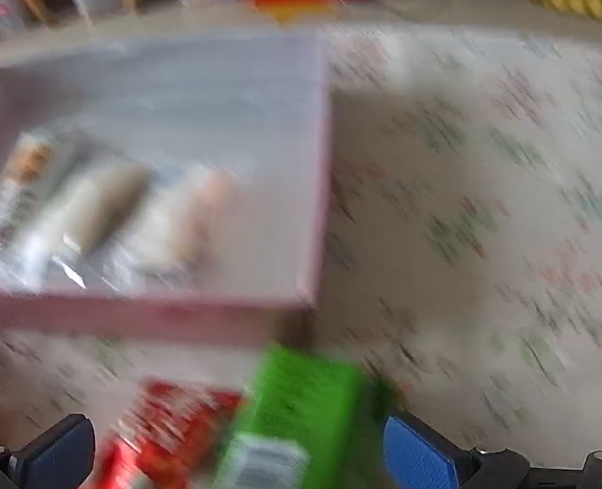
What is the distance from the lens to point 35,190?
0.891 feet

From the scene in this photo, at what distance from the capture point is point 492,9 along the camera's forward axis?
38.99 inches

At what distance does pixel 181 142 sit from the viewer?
325 millimetres

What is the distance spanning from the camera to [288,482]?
5.88 inches

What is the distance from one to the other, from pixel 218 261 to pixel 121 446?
11.2cm

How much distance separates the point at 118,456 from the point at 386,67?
0.300m

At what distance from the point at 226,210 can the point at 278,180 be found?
34 mm

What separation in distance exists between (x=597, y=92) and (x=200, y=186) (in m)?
0.286

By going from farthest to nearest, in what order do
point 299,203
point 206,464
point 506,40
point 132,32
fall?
point 132,32, point 506,40, point 299,203, point 206,464

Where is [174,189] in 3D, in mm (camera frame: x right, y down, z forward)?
(-63, -28, 263)

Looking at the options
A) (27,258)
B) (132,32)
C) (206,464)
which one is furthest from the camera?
(132,32)

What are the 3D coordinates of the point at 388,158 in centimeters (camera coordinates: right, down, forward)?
(5.1, -4.9, 30.6)

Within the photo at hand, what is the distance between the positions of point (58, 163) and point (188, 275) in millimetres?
132

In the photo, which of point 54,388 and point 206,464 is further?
point 54,388

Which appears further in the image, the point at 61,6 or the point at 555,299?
the point at 61,6

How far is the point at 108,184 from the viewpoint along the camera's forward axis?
267mm

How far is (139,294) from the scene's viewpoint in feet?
0.672

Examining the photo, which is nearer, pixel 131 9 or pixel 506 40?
pixel 506 40

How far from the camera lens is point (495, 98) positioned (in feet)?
1.099

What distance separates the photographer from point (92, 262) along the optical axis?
225 mm

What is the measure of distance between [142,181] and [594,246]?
0.244 meters

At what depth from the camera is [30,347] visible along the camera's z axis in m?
0.242

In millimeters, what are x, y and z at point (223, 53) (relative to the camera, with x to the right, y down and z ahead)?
(-47, -124, 333)
